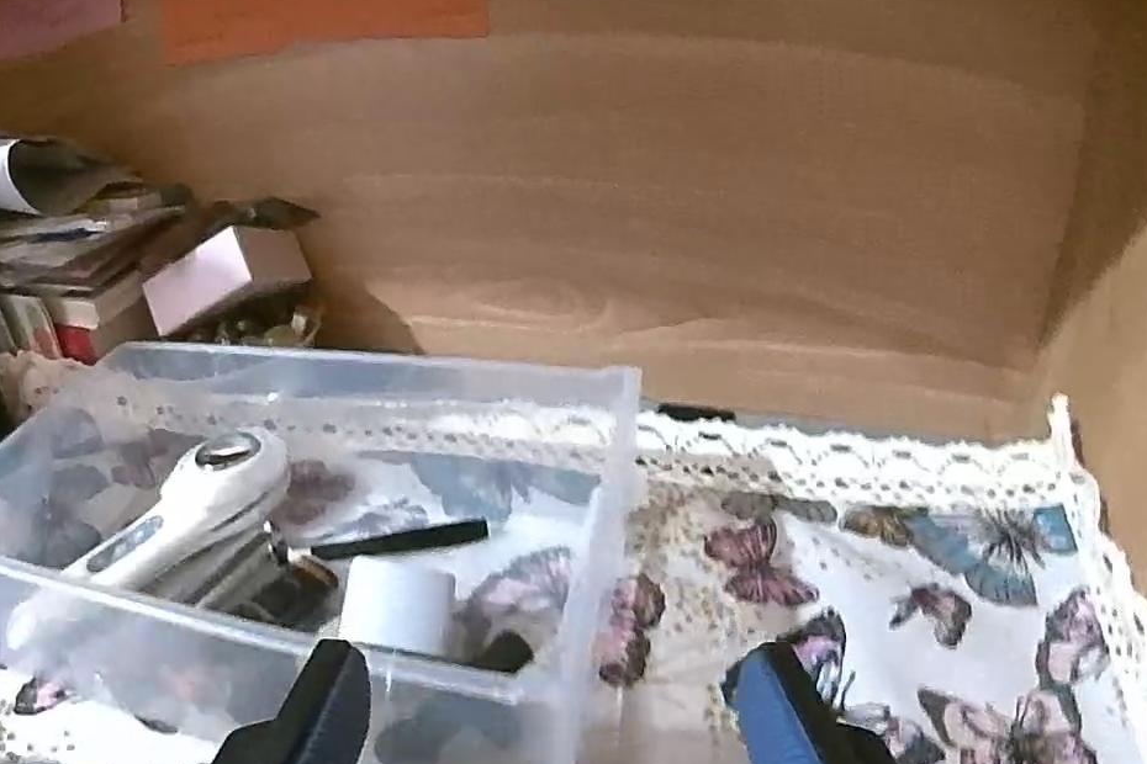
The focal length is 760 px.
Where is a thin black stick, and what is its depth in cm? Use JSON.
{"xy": [405, 539], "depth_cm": 32.1}
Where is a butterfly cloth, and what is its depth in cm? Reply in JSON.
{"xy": [978, 643], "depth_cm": 26.9}
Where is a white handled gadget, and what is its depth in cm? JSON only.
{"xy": [189, 508], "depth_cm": 30.4}
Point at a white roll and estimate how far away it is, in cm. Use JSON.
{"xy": [398, 606], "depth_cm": 24.6}
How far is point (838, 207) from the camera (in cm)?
36.2
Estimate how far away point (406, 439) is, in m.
0.389
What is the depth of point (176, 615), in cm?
19.2
